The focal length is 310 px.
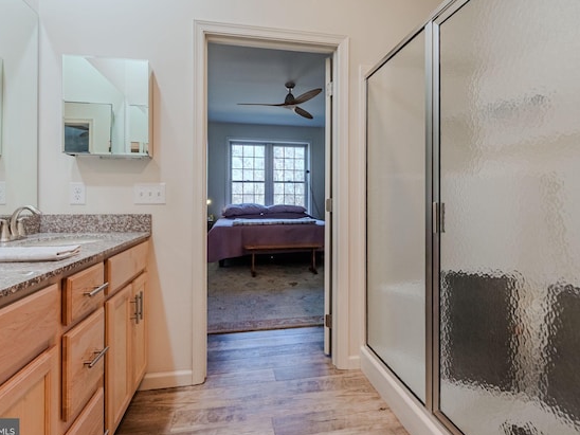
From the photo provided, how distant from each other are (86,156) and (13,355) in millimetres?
1270

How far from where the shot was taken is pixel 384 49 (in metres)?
1.94

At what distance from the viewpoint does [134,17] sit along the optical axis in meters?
1.66

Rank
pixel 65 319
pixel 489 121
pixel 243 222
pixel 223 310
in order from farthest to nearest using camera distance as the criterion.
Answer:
pixel 243 222 → pixel 223 310 → pixel 489 121 → pixel 65 319

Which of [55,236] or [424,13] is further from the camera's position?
[424,13]

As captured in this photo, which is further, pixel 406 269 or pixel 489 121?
pixel 406 269

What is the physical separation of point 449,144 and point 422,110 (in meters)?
0.25

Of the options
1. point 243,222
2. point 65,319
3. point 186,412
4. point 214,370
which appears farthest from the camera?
point 243,222

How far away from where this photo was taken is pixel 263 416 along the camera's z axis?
1.48 m

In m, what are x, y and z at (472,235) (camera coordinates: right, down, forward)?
(0.66, 0.06, 1.12)

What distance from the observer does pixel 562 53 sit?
821 mm

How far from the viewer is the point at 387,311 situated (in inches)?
66.6

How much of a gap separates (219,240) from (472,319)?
353cm

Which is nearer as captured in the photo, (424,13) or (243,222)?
(424,13)

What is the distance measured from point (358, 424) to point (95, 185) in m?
1.80

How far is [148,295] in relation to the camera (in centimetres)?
169

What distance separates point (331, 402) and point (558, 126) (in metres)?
1.50

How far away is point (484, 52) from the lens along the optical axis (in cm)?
105

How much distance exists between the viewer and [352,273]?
191 cm

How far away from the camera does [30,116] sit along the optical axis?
1.55 m

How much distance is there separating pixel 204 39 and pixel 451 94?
134cm

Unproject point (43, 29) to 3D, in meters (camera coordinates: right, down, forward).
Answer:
(-1.29, -0.98, 1.59)

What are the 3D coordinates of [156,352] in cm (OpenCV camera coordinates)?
(-75, 76, 171)
